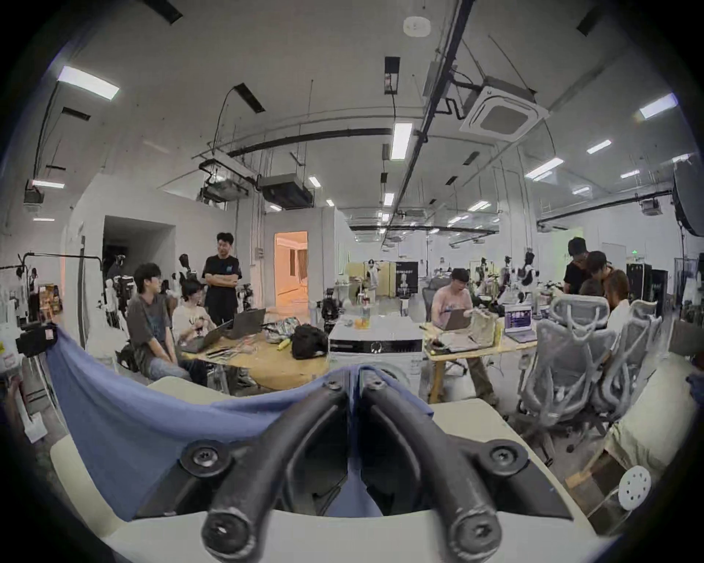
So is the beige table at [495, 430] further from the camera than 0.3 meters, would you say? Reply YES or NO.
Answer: YES
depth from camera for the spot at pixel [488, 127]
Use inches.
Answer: Approximately 78.1 inches.
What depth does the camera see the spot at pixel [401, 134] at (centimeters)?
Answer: I'd estimate 277.6 centimeters.
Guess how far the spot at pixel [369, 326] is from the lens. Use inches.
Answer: Estimated at 55.8 inches.
